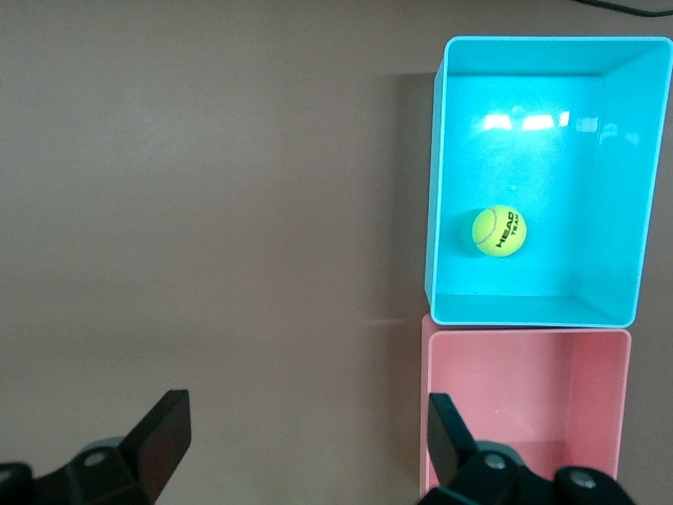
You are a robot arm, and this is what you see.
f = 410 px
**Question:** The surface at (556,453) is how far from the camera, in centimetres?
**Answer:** 61.2

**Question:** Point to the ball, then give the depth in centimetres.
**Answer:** (498,229), 49.6 centimetres

